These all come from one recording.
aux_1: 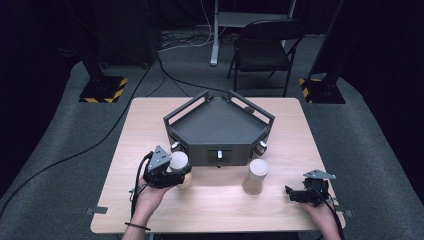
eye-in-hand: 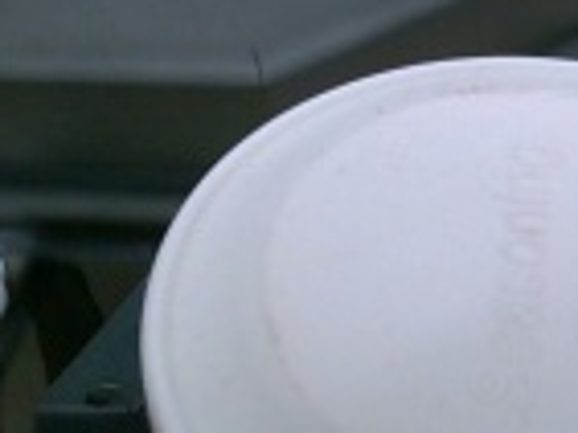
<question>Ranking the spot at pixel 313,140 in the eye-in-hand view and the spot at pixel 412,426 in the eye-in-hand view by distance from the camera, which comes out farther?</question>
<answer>The spot at pixel 313,140 in the eye-in-hand view is deeper.</answer>
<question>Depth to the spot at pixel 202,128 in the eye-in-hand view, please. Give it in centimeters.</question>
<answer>Roughly 14.6 centimeters.</answer>
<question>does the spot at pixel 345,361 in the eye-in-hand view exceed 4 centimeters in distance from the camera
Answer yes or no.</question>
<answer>yes</answer>
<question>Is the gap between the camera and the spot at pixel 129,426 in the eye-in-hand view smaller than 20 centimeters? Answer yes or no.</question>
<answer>yes</answer>
